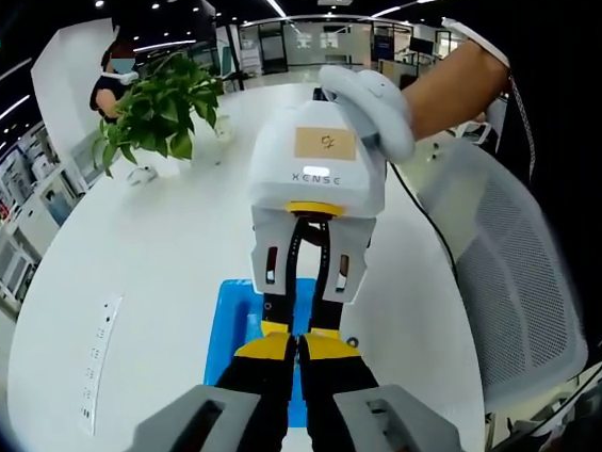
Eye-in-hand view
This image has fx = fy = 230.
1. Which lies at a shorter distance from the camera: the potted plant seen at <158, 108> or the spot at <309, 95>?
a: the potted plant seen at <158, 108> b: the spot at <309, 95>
a
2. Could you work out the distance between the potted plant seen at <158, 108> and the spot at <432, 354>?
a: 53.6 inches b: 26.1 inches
b
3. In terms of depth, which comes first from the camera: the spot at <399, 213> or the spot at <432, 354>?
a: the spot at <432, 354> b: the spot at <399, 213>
a
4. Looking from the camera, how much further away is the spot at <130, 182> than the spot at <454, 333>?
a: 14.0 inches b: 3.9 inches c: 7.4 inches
a
